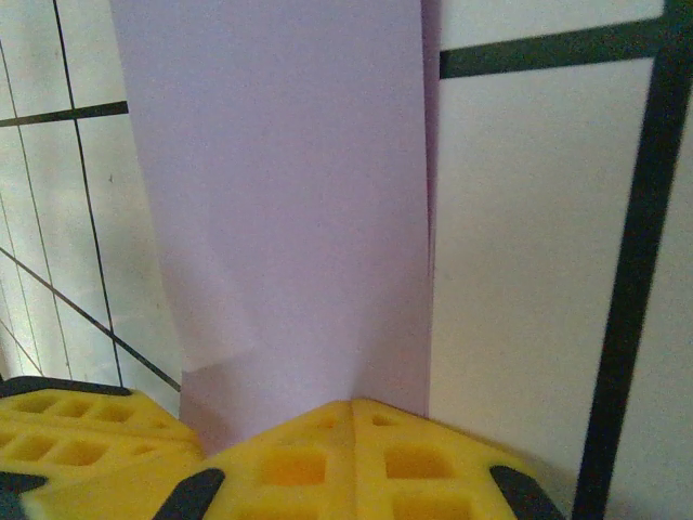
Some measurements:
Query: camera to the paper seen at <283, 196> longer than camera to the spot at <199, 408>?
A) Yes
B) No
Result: B
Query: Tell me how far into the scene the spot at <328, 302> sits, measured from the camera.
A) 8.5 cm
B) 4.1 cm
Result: A
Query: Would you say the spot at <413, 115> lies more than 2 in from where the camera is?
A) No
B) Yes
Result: B
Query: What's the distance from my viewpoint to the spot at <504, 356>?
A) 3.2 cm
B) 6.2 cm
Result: B
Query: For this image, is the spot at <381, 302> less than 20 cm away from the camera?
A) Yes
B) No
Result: A
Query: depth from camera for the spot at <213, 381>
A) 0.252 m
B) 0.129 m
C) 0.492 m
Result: B
